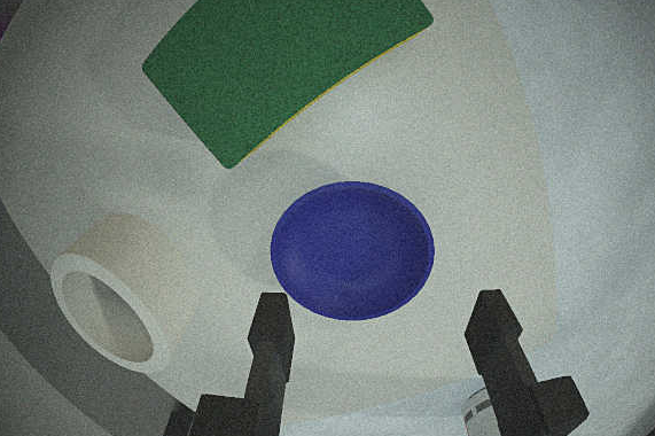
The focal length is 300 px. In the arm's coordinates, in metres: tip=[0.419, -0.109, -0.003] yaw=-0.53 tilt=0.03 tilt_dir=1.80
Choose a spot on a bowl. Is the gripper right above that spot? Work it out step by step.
Bowl: at (352, 250)
Spot straight below the gripper: (375, 239)
Gap right in the image ≈ -0.012 m
Gap up in the image ≈ -0.007 m
Image right, in the arm's axes = (cos(yaw), sin(yaw)) = (cos(-0.53), sin(-0.53)) = (0.863, -0.506)
Image up, in the arm's axes = (-sin(yaw), cos(yaw)) = (0.506, 0.863)
Move = gap right × image right + gap up × image up = -0.012 × (0.863, -0.506) + (-0.007) × (0.506, 0.863) = (-0.014, 0.000) m
Goal = tip + move = (0.419, -0.109) + (-0.014, 0.000) = (0.405, -0.109) m
Distance to move = √((-0.014)² + 0.000²) = 0.014 m
Lined up (within 0.02 m)? 0.014 < 0.02, so yes
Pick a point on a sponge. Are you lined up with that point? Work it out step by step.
Sponge: at (273, 54)
Spot straight below the gripper: (375, 239)
Gap right in the image ≈ -0.041 m
Gap up in the image ≈ 0.090 m
Image right, in the arm's axes = (cos(yaw), sin(yaw)) = (cos(-0.53), sin(-0.53)) = (0.863, -0.506)
Image up, in the arm's axes = (-sin(yaw), cos(yaw)) = (0.506, 0.863)
Move = gap right × image right + gap up × image up = -0.041 × (0.863, -0.506) + 0.090 × (0.506, 0.863) = (0.010, 0.098) m
Goal = tip + move = (0.419, -0.109) + (0.010, 0.098) = (0.429, -0.011) m
Distance to move = √(0.010² + 0.098²) = 0.099 m
Lined up (within 0.02 m)? 0.099 ≥ 0.02, so no
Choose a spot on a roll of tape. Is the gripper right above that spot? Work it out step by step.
Roll of tape: at (138, 279)
Spot straight below the gripper: (375, 239)
Gap right in the image ≈ -0.124 m
Gap up in the image ≈ -0.003 m
Image right, in the arm's axes = (cos(yaw), sin(yaw)) = (cos(-0.53), sin(-0.53)) = (0.863, -0.506)
Image up, in the arm's axes = (-sin(yaw), cos(yaw)) = (0.506, 0.863)
Move = gap right × image right + gap up × image up = -0.124 × (0.863, -0.506) + (-0.003) × (0.506, 0.863) = (-0.109, 0.060) m
Goal = tip + move = (0.419, -0.109) + (-0.109, 0.060) = (0.310, -0.049) m
Distance to move = √((-0.109)² + 0.060²) = 0.124 m
Lined up (within 0.02 m)? 0.124 ≥ 0.02, so no
